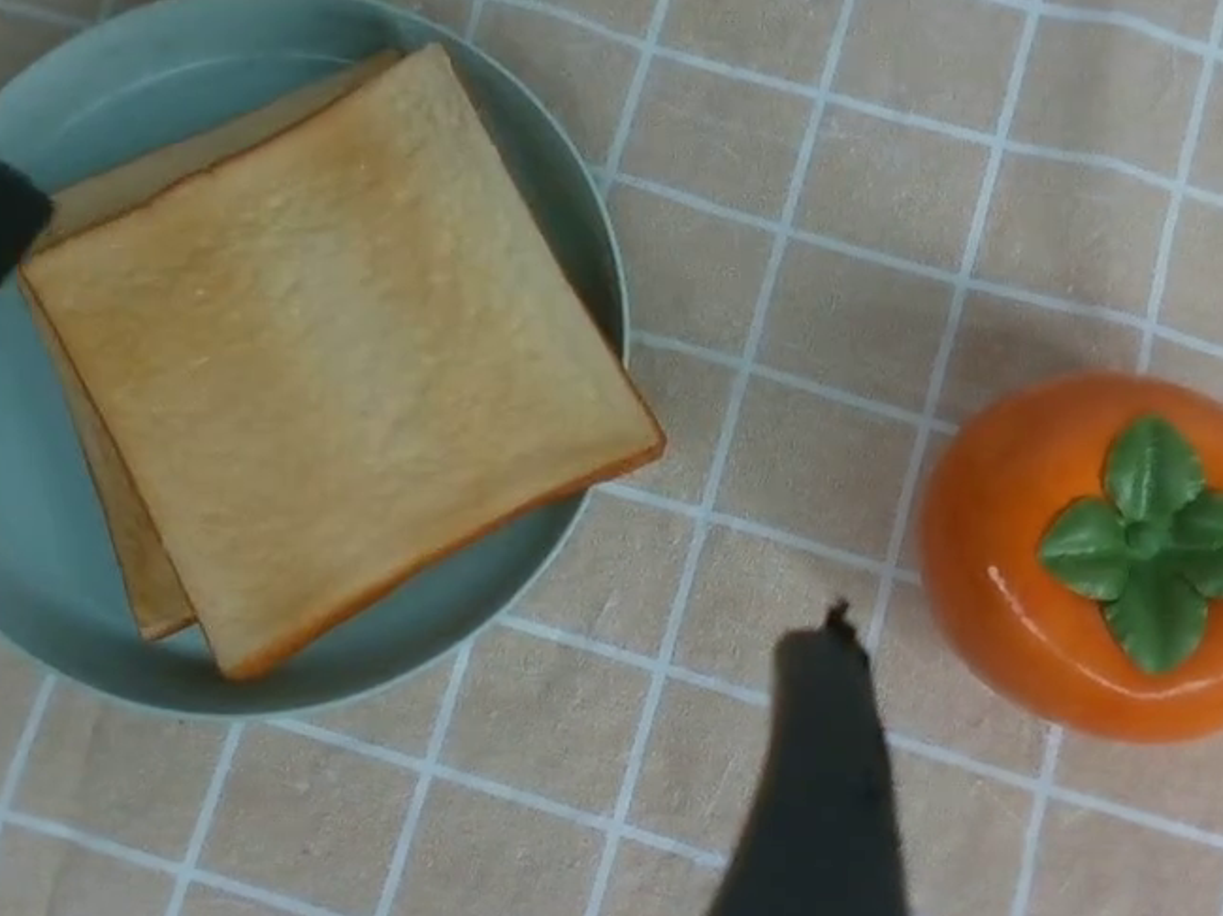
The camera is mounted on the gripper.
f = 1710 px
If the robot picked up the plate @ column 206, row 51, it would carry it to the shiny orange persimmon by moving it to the right in the frame.
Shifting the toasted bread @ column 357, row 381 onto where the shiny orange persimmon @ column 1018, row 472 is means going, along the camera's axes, 14.8 centimeters right, 1.9 centimeters down and 2.9 centimeters back.
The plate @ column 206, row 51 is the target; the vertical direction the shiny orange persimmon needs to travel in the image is up.
